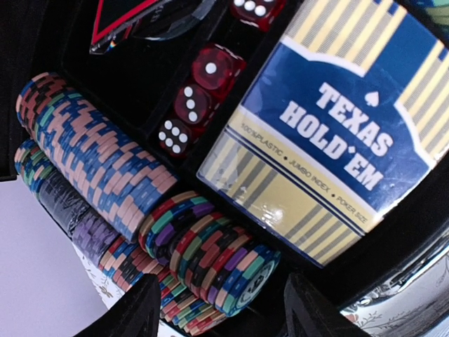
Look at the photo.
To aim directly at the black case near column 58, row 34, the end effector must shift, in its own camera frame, up.
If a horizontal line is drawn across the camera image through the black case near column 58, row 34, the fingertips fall below it.
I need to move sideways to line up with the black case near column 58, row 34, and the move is 9 centimeters left.
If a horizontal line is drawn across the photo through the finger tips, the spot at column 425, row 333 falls below it.
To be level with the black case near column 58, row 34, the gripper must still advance 5 centimeters.
